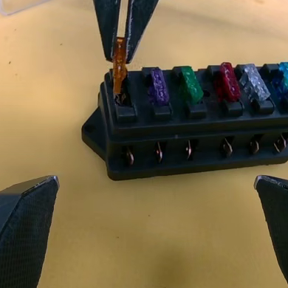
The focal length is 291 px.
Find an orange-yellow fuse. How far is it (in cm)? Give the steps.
Location: (120, 65)
Edge pixels: (119, 37), (119, 95)
Span in the image = 95 - 37 = 58 px
Physical span: about 2.4 cm
Depth = focal length * physical span / span in the image = 291 * 2.4 / 58 = 12.0 cm
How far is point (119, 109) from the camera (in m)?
0.119
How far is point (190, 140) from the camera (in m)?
0.129
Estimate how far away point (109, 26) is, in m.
0.106
